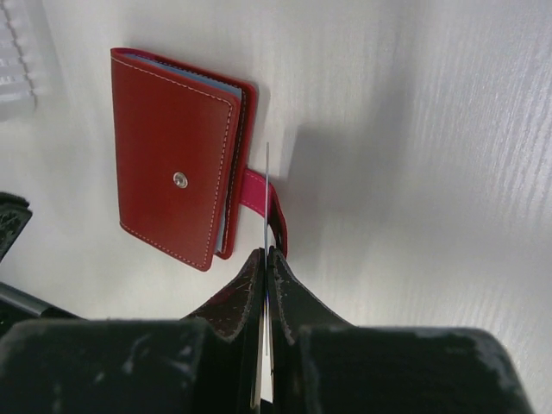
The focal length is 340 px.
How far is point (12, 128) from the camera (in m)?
0.248
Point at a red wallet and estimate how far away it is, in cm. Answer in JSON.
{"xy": [185, 116], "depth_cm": 15.9}
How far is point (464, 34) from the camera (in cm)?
11.4
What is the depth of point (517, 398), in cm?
3.0
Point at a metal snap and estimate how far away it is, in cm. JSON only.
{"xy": [178, 178], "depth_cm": 17.8}
